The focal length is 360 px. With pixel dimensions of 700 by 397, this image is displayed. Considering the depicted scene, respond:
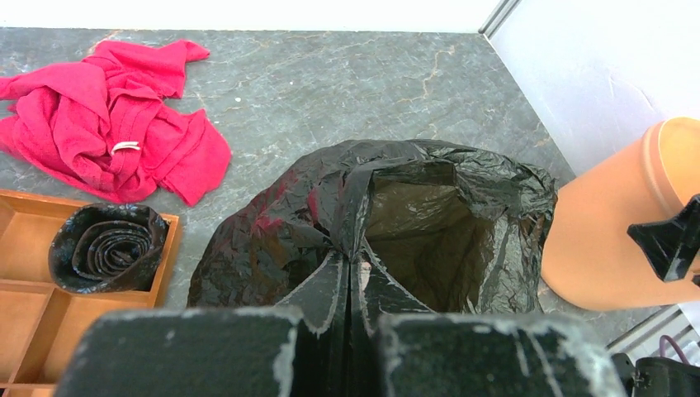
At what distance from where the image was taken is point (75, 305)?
0.367 meters

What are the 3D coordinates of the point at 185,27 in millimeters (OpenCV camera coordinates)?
(-279, -282, 580)

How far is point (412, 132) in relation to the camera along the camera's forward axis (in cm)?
64.5

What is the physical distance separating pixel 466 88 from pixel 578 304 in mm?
461

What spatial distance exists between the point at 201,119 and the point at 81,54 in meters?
0.201

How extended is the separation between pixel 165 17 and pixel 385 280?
2.106 feet

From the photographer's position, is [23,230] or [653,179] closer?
[23,230]

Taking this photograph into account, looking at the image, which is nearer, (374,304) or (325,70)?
(374,304)

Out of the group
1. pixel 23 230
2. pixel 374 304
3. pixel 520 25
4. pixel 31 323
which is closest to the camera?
pixel 374 304

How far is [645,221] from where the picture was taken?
43.2cm

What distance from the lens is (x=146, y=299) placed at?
1.196 ft

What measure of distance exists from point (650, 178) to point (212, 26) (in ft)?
2.220

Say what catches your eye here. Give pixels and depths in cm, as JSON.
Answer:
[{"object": "tray", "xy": [25, 314], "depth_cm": 34.4}]

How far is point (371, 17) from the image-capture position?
729mm

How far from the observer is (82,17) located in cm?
51.9

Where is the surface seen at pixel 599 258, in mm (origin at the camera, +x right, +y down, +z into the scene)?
(341, 82, 494)

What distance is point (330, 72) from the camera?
643 millimetres

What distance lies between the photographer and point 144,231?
38.2 centimetres
